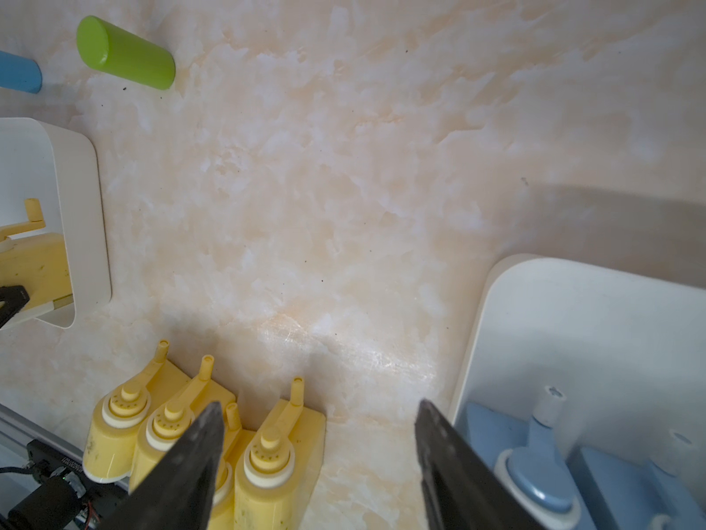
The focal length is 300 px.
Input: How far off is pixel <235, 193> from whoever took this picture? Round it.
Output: Approximately 23 cm.
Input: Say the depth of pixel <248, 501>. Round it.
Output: Approximately 19 cm.
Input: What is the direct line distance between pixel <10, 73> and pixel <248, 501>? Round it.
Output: Approximately 40 cm.
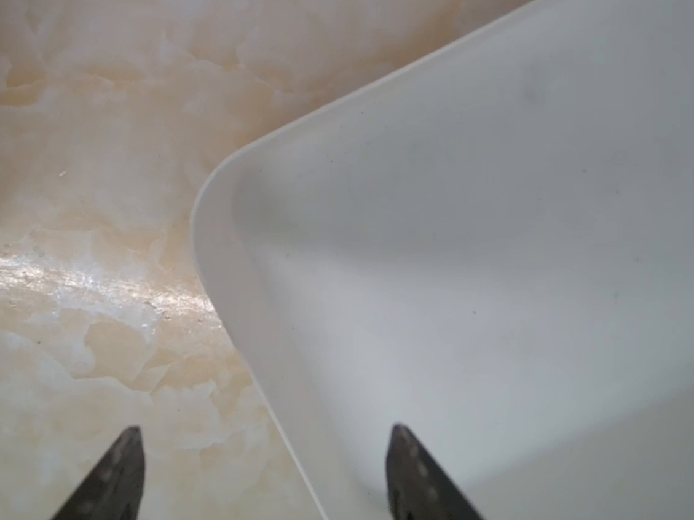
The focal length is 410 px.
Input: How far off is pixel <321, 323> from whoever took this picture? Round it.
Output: Approximately 18 cm.
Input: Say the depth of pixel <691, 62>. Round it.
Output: Approximately 18 cm.
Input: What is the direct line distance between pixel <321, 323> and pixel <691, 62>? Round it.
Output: Approximately 17 cm.
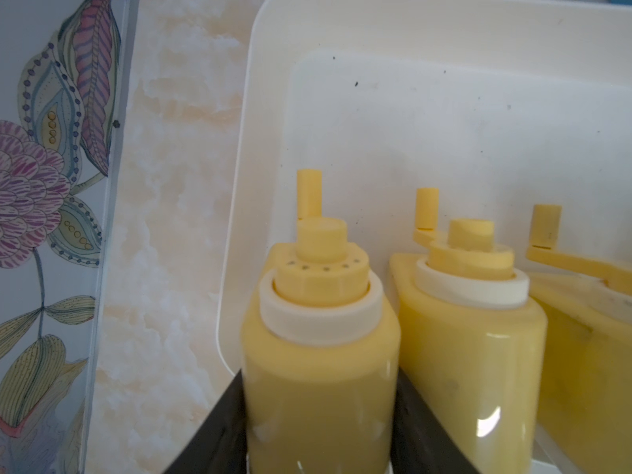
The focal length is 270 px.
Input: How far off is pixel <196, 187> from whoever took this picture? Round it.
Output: Approximately 18 cm.
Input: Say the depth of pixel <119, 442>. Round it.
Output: Approximately 21 cm.
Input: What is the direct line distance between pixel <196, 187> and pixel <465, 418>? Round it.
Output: Approximately 18 cm.
